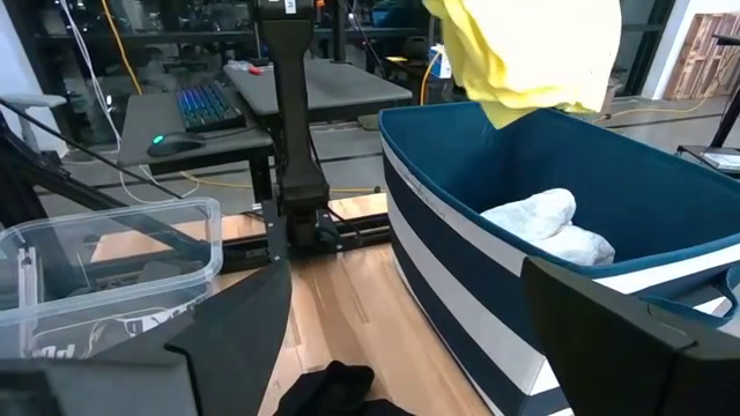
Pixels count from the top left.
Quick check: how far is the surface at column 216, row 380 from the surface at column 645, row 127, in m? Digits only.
4.663
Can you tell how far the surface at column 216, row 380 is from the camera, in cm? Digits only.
6.5
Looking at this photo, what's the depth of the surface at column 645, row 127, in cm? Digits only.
375.0
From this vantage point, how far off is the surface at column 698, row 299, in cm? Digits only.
32.6
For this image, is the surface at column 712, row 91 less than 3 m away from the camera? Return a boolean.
False
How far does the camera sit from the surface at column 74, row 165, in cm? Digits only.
276.3
